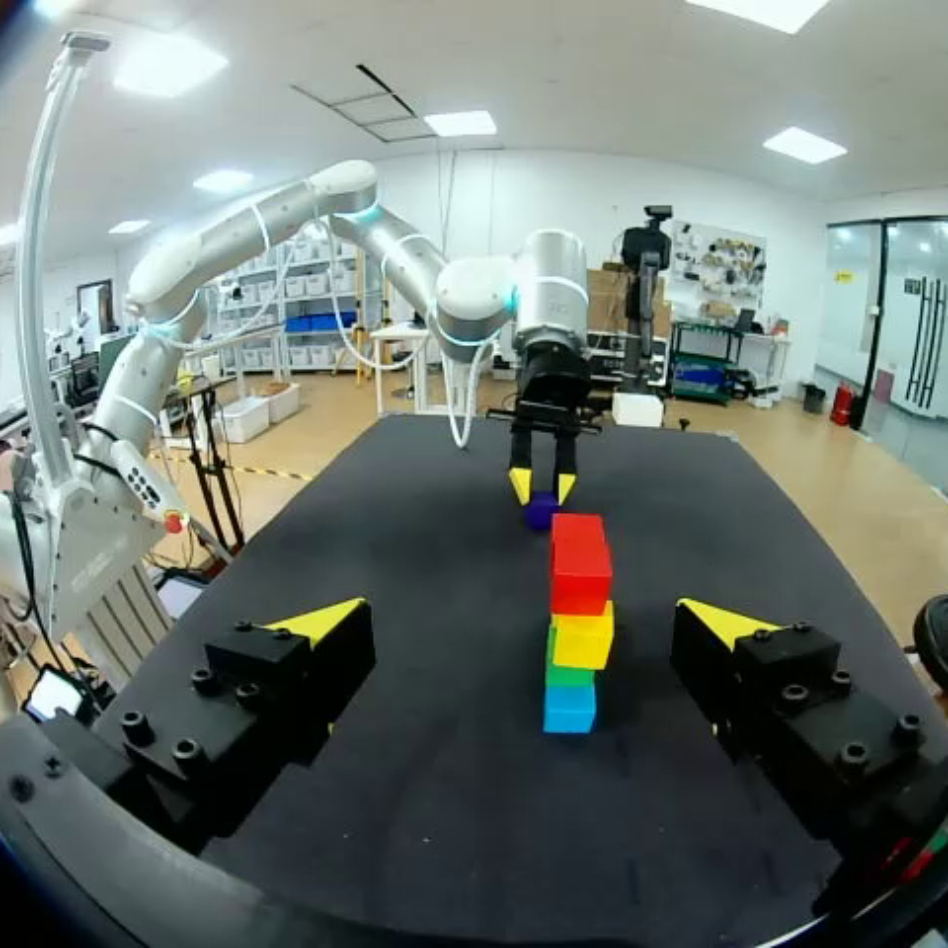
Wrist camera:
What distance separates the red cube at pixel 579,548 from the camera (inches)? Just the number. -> 9.0
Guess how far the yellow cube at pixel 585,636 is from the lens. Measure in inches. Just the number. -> 8.2
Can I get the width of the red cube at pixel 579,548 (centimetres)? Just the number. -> 3.2
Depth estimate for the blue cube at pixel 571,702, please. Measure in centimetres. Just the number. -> 22.3
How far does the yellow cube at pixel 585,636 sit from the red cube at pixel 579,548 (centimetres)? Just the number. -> 5.0
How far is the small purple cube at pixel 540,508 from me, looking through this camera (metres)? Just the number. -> 0.448
